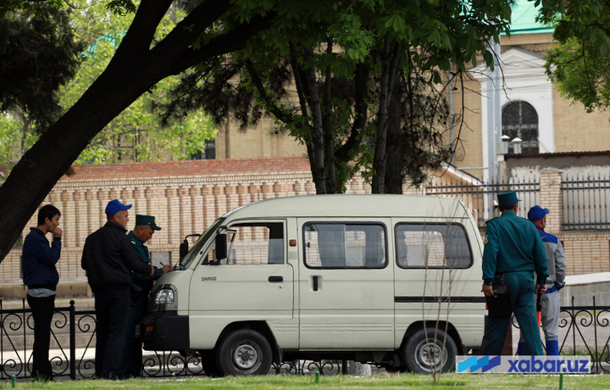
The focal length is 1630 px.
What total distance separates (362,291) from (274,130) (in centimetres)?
1395

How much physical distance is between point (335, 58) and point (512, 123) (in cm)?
6111

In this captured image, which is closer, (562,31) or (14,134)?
(562,31)

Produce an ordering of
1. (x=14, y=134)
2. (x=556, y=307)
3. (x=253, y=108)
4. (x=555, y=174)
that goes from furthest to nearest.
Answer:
(x=14, y=134), (x=555, y=174), (x=253, y=108), (x=556, y=307)

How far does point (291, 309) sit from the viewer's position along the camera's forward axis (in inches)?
696

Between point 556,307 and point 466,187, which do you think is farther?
point 466,187

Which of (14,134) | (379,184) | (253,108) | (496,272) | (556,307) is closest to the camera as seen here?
(496,272)

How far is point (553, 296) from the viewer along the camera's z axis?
19000 mm

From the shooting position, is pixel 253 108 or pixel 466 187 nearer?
pixel 253 108

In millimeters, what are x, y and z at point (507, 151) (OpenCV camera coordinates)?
(8934, -1921, 71687)

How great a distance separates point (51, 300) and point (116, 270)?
42.9 inches

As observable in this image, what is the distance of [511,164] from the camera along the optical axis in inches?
2036

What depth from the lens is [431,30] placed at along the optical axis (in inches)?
656

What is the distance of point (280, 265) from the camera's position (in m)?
17.8

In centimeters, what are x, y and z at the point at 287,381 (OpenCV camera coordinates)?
(-16, 167, 1455)

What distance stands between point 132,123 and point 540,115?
22789 mm

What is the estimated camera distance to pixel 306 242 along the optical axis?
708 inches

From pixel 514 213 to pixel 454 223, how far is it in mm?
1915

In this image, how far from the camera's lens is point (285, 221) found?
1809 centimetres

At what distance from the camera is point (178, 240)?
163 feet

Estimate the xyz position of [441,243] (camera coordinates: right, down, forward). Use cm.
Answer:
(153, 55, 1822)

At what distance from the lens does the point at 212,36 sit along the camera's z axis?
24187mm

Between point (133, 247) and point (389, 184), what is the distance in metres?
9.27
